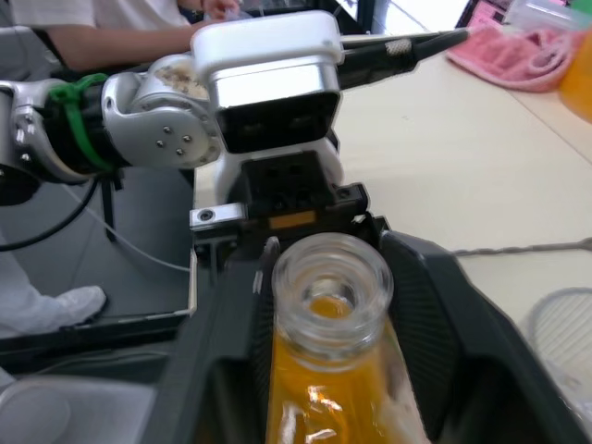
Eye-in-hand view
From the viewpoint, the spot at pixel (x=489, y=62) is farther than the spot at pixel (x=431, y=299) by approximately 43 cm.
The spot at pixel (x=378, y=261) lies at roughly 9 cm from the camera.
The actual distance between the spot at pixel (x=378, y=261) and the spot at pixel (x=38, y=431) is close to 39 cm.
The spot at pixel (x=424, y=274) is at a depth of 7 cm.
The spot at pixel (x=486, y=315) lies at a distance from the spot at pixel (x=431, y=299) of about 1 cm.
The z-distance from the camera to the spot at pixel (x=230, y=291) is 7 cm.
